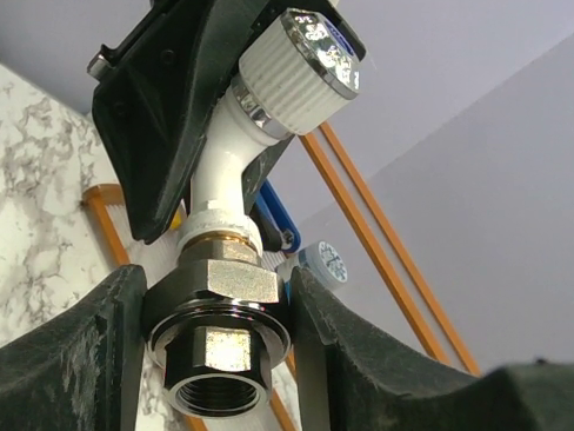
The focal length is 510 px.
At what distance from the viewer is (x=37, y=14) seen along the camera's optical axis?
27.20 inches

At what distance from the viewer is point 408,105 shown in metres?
0.930

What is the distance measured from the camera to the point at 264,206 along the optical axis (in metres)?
0.682

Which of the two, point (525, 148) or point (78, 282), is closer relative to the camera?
point (78, 282)

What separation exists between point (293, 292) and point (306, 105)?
2.58 inches

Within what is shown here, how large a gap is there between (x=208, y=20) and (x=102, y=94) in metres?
0.059

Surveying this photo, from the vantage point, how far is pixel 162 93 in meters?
0.193

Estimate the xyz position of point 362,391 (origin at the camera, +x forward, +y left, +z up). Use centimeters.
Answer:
(6.5, -0.9, -2.2)

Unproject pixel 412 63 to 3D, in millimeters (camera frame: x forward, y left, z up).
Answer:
(869, -205, 253)

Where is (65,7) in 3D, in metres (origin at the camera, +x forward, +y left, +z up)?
(0.691, 0.315, 0.295)

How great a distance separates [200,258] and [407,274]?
530 mm

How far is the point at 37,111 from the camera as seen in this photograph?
2.269 ft

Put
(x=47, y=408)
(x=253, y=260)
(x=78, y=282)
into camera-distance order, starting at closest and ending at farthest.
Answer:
(x=47, y=408) → (x=253, y=260) → (x=78, y=282)

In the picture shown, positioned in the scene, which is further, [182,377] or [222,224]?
[222,224]

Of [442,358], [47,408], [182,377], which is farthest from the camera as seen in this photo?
[442,358]

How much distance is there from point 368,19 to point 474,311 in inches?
18.48

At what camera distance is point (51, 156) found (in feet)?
2.188

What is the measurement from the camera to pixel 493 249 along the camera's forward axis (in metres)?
0.814

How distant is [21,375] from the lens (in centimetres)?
7.1

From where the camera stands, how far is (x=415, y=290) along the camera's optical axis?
0.634 metres

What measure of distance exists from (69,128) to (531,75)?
0.763 m

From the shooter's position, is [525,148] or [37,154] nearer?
[37,154]

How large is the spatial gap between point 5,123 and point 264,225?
0.363m
